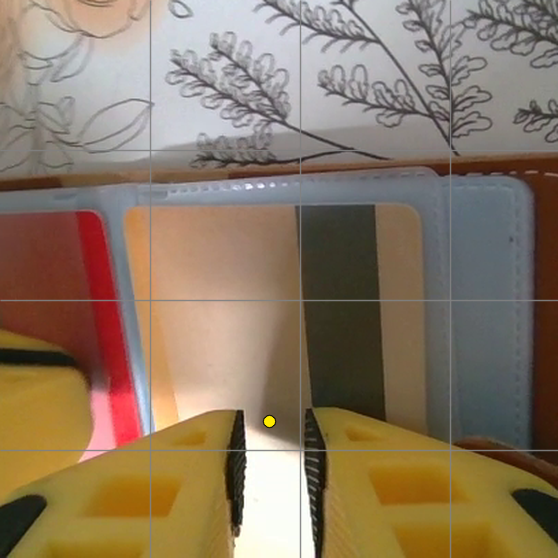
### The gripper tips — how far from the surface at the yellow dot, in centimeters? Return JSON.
{"answer_cm": 0.5}

